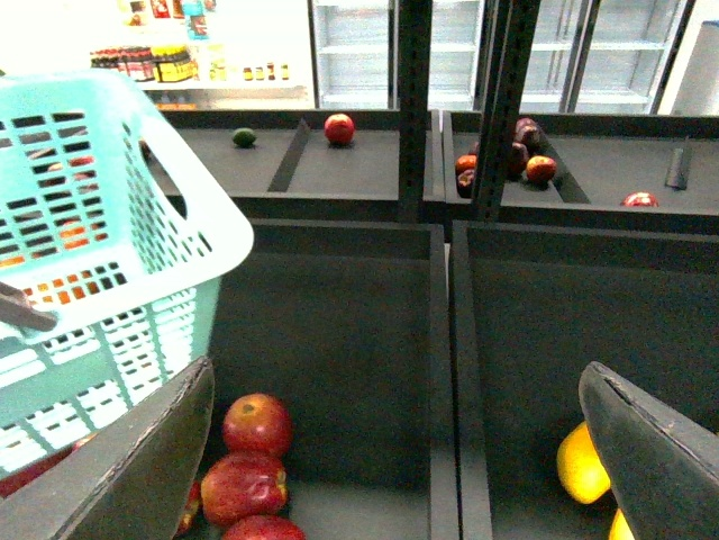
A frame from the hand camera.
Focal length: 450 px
camera depth of the avocado at pixel [243, 137] (centimeters) = 142
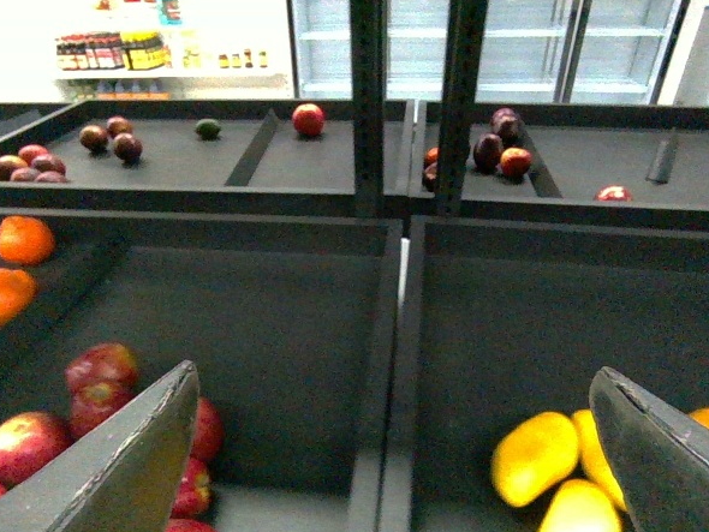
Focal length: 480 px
camera depth of the point at [47, 320] (centimeters) = 77
